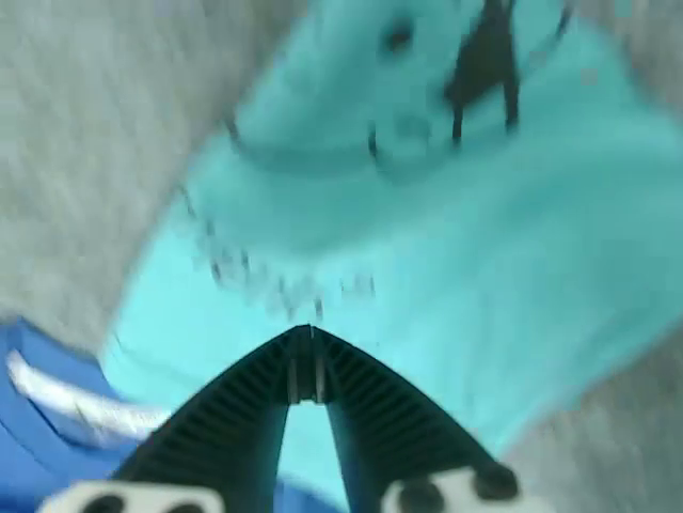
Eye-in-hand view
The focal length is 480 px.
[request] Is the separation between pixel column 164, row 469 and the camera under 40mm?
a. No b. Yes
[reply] a
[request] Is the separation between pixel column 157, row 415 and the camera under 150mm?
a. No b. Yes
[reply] a
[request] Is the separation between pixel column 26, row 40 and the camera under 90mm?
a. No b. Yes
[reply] a
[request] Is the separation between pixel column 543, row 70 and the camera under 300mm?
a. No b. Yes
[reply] b
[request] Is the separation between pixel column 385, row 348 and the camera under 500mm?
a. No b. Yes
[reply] b
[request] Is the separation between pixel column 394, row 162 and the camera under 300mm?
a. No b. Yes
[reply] b
